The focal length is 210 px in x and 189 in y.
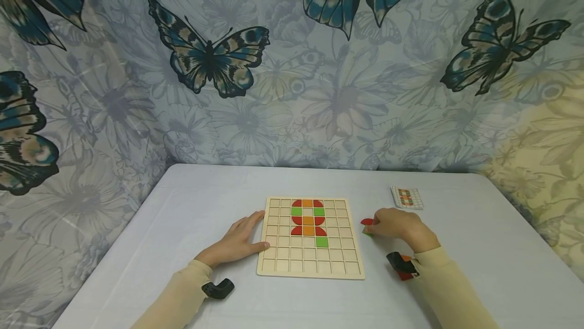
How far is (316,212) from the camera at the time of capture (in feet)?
1.823

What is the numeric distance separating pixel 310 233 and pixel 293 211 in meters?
0.079

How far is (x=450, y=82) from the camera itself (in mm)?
473

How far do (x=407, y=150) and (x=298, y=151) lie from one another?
32.6cm

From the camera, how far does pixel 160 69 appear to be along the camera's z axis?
19.64 inches

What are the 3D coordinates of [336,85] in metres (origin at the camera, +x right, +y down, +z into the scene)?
(0.118, -0.202, 0.494)

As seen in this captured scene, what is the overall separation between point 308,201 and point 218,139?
329 mm

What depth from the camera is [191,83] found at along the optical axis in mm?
498

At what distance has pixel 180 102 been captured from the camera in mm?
548

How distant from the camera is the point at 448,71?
0.453 meters

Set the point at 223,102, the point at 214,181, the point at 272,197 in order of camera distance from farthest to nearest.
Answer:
1. the point at 214,181
2. the point at 272,197
3. the point at 223,102

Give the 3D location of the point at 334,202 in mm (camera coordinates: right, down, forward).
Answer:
(134, 116, 581)

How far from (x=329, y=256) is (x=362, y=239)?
9.4 centimetres

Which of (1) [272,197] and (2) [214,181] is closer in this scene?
(1) [272,197]

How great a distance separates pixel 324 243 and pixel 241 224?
199mm

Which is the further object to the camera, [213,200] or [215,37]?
[213,200]

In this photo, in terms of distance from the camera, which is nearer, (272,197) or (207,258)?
(207,258)

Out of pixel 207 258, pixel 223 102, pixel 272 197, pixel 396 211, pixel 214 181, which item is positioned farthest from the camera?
pixel 214 181

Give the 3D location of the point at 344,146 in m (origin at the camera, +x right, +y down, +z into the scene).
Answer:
(0.175, -0.060, 0.636)

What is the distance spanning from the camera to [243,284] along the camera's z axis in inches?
16.98

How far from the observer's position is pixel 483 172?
2.134 ft

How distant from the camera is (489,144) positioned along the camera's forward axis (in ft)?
2.018

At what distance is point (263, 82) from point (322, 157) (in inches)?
12.21
